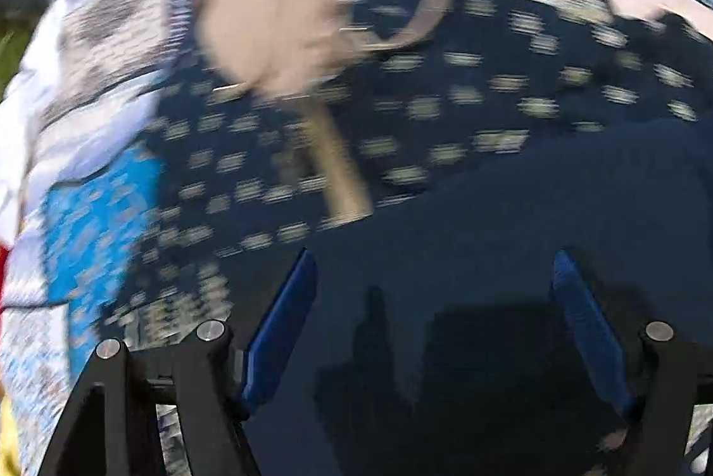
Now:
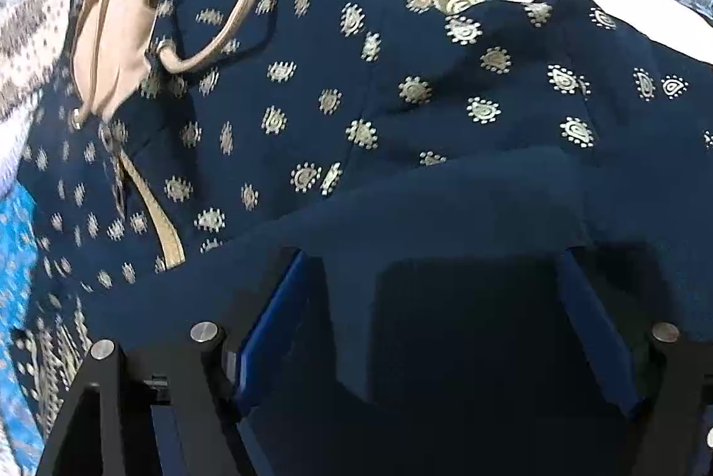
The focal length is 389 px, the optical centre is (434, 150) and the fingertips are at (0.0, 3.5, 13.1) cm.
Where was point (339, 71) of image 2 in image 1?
[508, 61]
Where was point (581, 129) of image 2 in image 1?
[686, 109]
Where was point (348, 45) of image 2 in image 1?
[515, 41]
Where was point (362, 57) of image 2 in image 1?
[534, 51]
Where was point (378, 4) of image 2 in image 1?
[536, 12]
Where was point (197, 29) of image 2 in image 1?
[379, 19]
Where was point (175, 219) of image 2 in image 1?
[366, 176]
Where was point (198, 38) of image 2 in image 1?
[382, 27]
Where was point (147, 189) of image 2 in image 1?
[335, 150]
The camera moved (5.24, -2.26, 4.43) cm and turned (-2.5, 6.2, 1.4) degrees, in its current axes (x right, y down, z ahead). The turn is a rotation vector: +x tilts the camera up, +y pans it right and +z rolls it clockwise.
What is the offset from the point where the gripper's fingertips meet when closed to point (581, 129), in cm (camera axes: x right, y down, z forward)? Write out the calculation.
In image 1: (686, 109)
Lens distortion: too large to triangulate
Depth ~ 12.6 cm
Right of the camera ~ 5.1 cm
Down from the camera ~ -0.7 cm
From the fingertips = (right, down, depth) - fingertips = (5.1, -0.7, 12.6) - (0.0, 3.5, 13.1) = (5.1, -4.2, -0.5) cm
Would closing now pinch that exact spot? no
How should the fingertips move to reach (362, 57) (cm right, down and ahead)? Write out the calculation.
In image 1: (534, 51)
Lens distortion: small
With the camera's turn undone = (534, 51) rotated by (2.5, -6.2, -1.4) degrees = (488, 33)
Disparity in x = 488 - 362 = 126 px
Pixels from centre = 488 - 434 = 54 px
Depth = (focal length * move right - pixels from centre * move ahead) / disparity = (389 * 5.24 - 54 * 4.43) / 126 = (2038.36 - 239.22) / 126 = 1799.14 / 126 = 14.3 cm
Right of the camera = (x - centre x) * depth / focal length = (362 - 434) * 14.3 / 389 = -2.6 cm
Down from the camera = (y - centre y) * depth / focal length = (57 - 150) * 14.3 / 389 = -3.4 cm
From the fingertips = (right, down, depth) - fingertips = (-2.6, -3.4, 14.3) - (0.0, 3.5, 13.1) = (-2.6, -6.9, 1.2) cm
Would closing now pinch that exact spot? no
